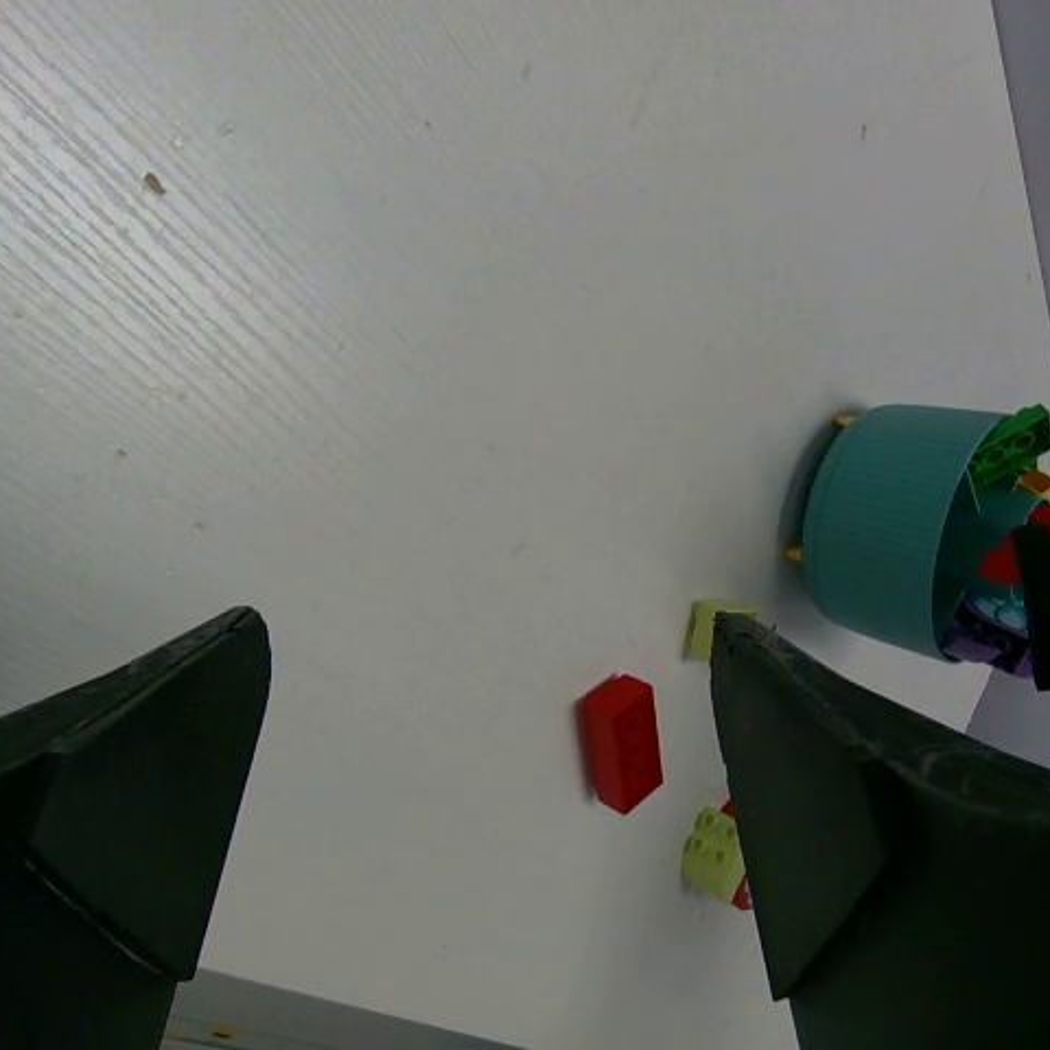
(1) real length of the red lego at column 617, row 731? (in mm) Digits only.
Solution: 71
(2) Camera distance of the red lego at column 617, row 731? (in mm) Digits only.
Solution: 419
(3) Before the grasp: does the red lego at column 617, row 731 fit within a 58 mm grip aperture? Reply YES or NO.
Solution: YES
